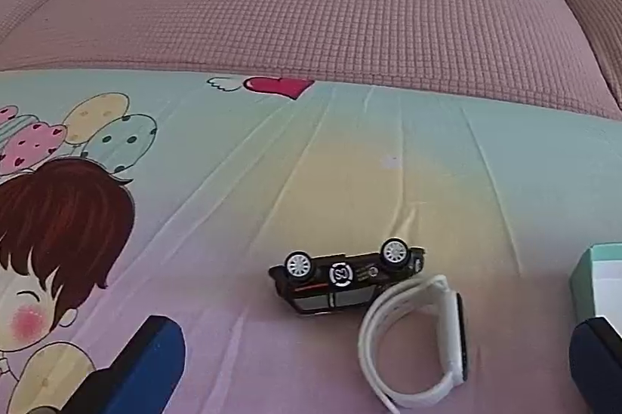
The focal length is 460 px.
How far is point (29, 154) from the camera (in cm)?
28.3
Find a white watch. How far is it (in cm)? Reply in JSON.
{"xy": [407, 295], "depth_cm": 20.8}
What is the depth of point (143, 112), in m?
0.32
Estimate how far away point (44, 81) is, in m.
0.36
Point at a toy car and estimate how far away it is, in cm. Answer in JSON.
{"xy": [319, 285], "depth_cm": 20.4}
